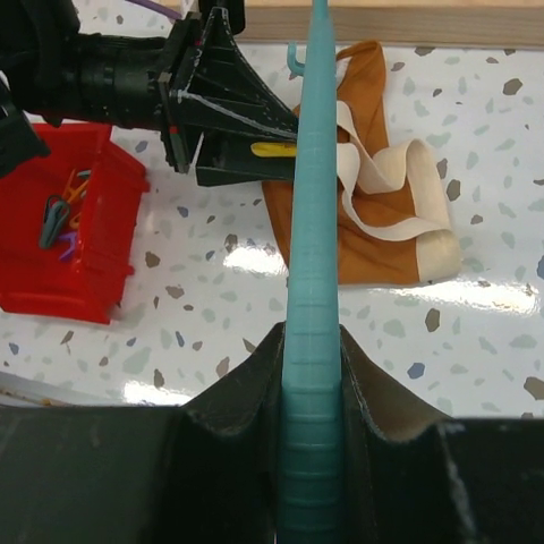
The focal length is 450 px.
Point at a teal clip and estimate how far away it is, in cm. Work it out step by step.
Pixel: (58, 206)
Opposite edges: (50, 245), (59, 198)
Size in the image = √((59 − 50)² + (245 − 198)²) = 48 px
Real size ≈ 5.1 cm
Distance = focal length × real size / size in the image = 450 × 5.1 / 48 = 47.8 cm
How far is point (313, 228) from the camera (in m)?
0.111
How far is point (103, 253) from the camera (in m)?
0.414
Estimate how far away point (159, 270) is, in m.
0.450
